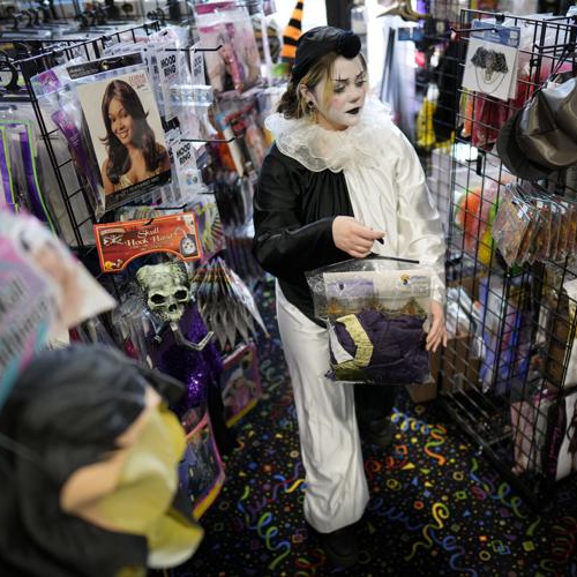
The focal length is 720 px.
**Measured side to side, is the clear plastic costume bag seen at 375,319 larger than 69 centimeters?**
no

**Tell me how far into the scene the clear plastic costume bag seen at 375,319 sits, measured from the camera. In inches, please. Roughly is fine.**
67 inches

